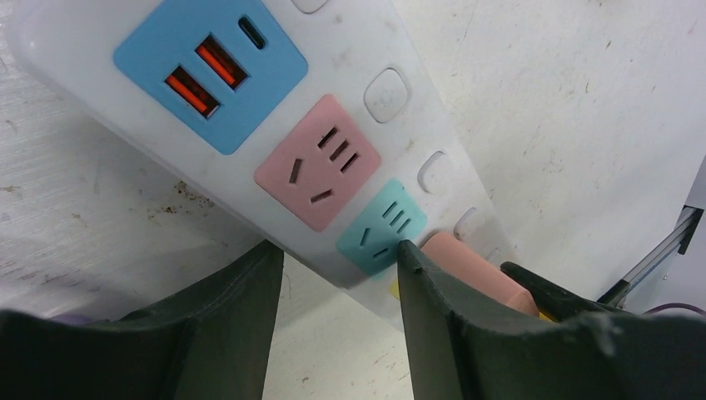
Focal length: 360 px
**Question:** In cm, how far is the white power strip from the fingertips along x, y and z, given camera axes x right, y down, z forward? Positive values mean it lies in that axis's positive direction from the fingertips.
**Answer:** (-1.6, -4.6, -5.6)

**Question:** From the gripper's fingertips, what is the position of the teal outlet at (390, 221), in cm? Axes: x right, y down, z forward.
**Answer:** (2.0, -1.1, -1.2)

